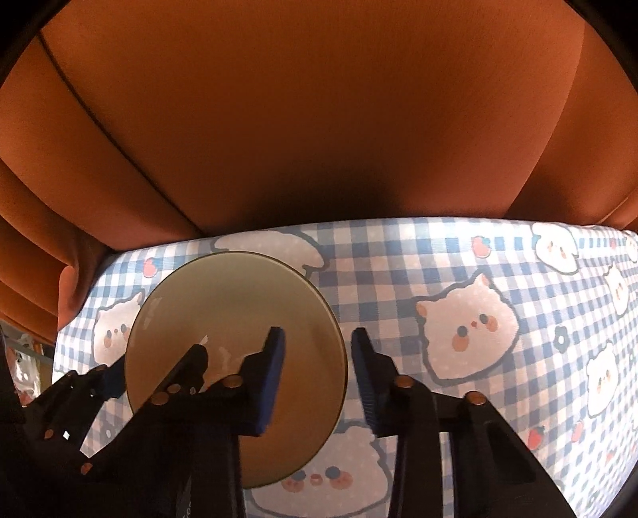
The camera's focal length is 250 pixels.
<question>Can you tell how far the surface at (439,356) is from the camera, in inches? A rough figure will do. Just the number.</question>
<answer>6</answer>
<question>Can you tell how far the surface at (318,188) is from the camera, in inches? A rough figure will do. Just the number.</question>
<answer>7</answer>
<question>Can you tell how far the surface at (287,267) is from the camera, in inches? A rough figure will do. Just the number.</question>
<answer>5</answer>
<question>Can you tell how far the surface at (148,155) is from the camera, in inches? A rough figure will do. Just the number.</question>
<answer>5</answer>
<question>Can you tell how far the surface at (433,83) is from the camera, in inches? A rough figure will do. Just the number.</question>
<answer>4</answer>
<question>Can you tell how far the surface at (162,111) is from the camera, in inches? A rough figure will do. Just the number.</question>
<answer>4</answer>
